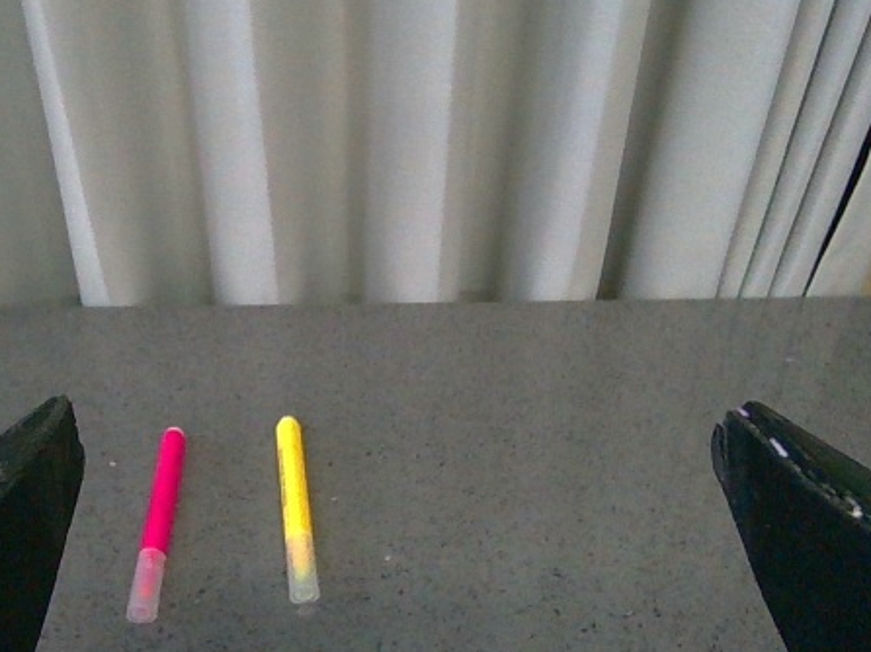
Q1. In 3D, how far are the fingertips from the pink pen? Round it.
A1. 14in

